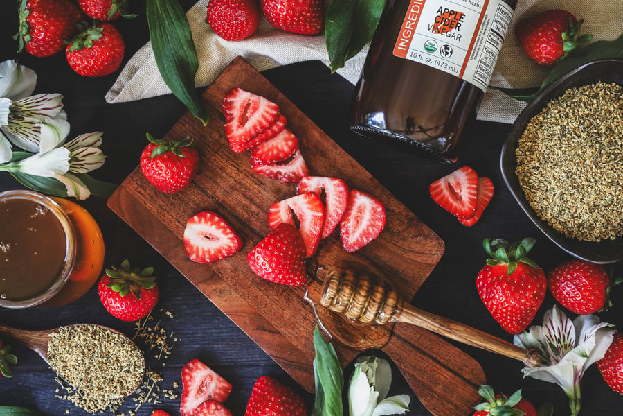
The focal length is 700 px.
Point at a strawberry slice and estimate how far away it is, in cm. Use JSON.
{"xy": [246, 117], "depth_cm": 47.1}
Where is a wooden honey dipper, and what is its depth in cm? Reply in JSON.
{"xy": [394, 308], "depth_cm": 46.0}
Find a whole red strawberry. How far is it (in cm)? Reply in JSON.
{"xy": [511, 283], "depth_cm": 45.7}
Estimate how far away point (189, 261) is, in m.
0.481
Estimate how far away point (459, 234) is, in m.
0.500
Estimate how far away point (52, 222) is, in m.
0.467
